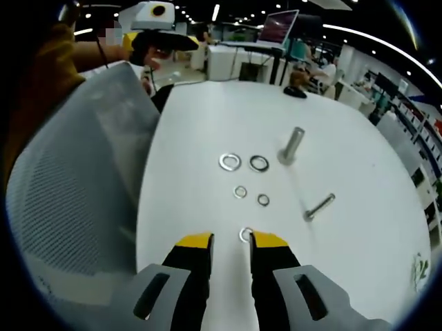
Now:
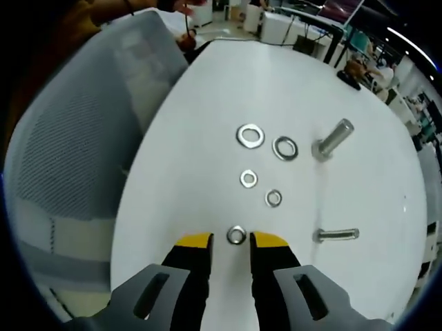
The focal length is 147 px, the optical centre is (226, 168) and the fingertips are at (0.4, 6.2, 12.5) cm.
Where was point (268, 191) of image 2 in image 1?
[257, 196]
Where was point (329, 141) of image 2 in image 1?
[289, 147]
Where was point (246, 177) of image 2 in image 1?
[237, 191]
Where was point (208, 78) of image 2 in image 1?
[181, 123]
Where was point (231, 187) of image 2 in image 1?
[227, 201]
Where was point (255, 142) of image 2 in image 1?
[234, 165]
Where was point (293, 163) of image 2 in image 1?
[267, 172]
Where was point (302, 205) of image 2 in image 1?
[286, 199]
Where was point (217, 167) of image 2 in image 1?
[212, 190]
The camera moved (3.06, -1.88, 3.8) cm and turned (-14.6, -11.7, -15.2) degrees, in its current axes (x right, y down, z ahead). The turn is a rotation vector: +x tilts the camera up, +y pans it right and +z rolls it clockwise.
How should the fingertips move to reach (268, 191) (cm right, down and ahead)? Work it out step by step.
Match in image 1: (257, 196)
Lens distortion: small
Corrected for the turn = (257, 196) rotated by (14.6, 11.7, 15.2) degrees = (285, 171)
Parallax in y = 171 - 191 = -20 px
Pixels from centre = 171 - 168 = 3 px
Depth = (focal length × move down - pixels from centre × move ahead) / parallax = (147 × (-1.88) - 3 × 3.8) / (-20) = (-276.36 - 11.4) / (-20) = -287.76 / (-20) = 14.4 cm
Right of the camera ≈ 4.3 cm
Down from the camera ≈ 2.3 cm
Offset = (right, down, depth) - fingertips = (4.3, 2.3, 14.4) - (0.4, 6.2, 12.5) = (3.9, -3.9, 1.9) cm
Between the fingers? no
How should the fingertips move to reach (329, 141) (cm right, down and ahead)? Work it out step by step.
Match in image 1: (289, 147)
Lens distortion: too large to triangulate
Depth by eye ≈ 14.3 cm
Right of the camera ≈ 12.4 cm
Down from the camera ≈ -3.4 cm
Offset = (right, down, depth) - fingertips = (12.4, -3.4, 14.3) - (0.4, 6.2, 12.5) = (12.0, -9.6, 1.8) cm
Between the fingers? no
